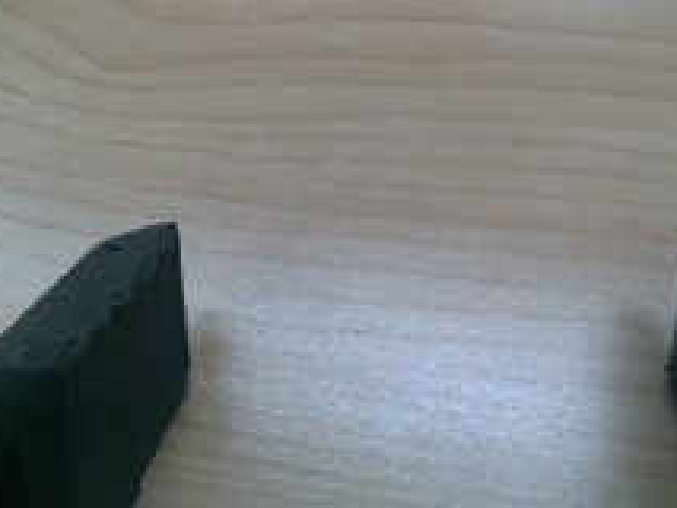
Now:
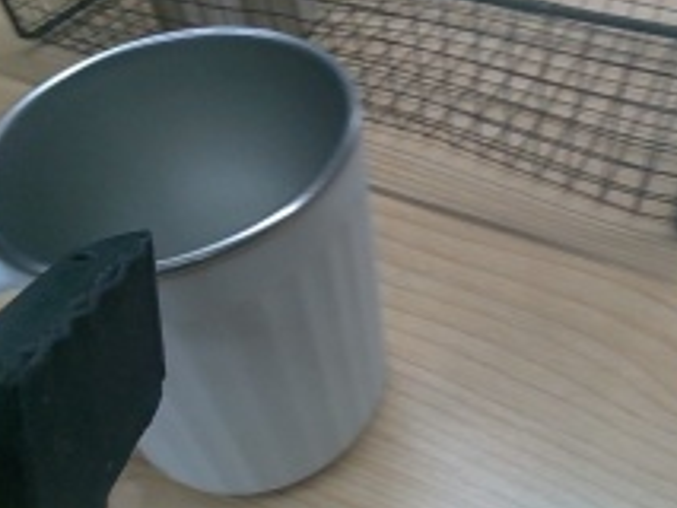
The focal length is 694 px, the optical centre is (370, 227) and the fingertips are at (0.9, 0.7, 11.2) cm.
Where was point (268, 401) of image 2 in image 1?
out of view
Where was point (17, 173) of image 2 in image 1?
out of view
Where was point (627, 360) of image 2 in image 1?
[26, 21]
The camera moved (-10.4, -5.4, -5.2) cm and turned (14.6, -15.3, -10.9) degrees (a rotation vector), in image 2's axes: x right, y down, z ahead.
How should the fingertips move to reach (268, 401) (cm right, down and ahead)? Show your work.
Match in image 1: out of view, so can't triangulate
Depth by eye ≈ 16.0 cm
Right of the camera = (x − centre x) × depth ÷ focal length = (268 − 370) × 16.0 ÷ 694 = -2.4 cm
Down from the camera = (y − centre y) × depth ÷ focal length = (401 − 227) × 16.0 ÷ 694 = 4.0 cm
From the fingertips = (right, down, depth) − fingertips = (-2.4, 4.0, 16.0) − (0.9, 0.7, 11.2) = (-3.3, 3.3, 4.8) cm
If I closed now, would that point be between the fingertips? no
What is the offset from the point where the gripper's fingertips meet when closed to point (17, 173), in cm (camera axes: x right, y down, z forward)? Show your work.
Match in image 1: out of view, so can't triangulate
Depth by eye ≈ 16.0 cm
Right of the camera = (x − centre x) × depth ÷ focal length = (17 − 370) × 16.0 ÷ 694 = -8.1 cm
Down from the camera = (y − centre y) × depth ÷ focal length = (173 − 227) × 16.0 ÷ 694 = -1.2 cm
From the fingertips = (right, down, depth) − fingertips = (-8.1, -1.2, 16.0) − (0.9, 0.7, 11.2) = (-9.0, -1.9, 4.8) cm
If I closed now, would that point be between the fingertips? no
